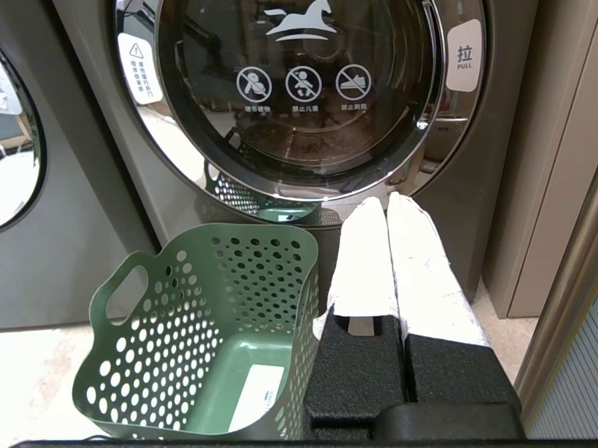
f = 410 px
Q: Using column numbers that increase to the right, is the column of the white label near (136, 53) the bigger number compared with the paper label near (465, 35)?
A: no
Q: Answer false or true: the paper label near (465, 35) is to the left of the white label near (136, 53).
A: false
